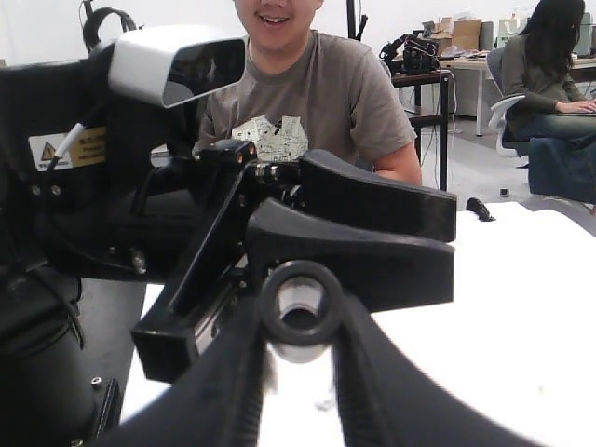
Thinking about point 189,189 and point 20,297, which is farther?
point 20,297

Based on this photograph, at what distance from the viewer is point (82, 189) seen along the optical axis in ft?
0.658

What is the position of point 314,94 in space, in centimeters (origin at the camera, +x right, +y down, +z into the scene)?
(2.5, -17.2, 72.0)

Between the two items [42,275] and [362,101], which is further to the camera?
[362,101]

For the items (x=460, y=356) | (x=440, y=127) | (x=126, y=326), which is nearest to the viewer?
(x=460, y=356)

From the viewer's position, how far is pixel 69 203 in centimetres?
20.2

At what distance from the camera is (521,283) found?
534mm

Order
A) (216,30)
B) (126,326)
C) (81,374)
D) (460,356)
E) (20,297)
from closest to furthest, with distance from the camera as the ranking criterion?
(216,30), (20,297), (81,374), (460,356), (126,326)

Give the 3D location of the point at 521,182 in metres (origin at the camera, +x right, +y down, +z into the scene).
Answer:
(1.459, -0.141, 3.009)

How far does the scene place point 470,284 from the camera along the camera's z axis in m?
0.542

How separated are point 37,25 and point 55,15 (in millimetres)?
124

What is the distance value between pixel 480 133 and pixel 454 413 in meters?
4.481

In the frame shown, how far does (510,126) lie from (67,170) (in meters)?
2.711

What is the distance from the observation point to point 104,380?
42.5 cm

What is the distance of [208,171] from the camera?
0.648ft

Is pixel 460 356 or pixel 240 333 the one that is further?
pixel 460 356

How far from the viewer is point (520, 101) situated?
7.937 ft

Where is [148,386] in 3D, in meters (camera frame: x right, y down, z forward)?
(-0.139, 0.170, 0.426)

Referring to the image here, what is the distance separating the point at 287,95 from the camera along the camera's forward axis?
2.346 feet

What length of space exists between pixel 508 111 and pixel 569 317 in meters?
2.313

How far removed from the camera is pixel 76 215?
0.205m

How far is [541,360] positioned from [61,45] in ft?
10.502

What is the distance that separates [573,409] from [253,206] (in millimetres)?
324
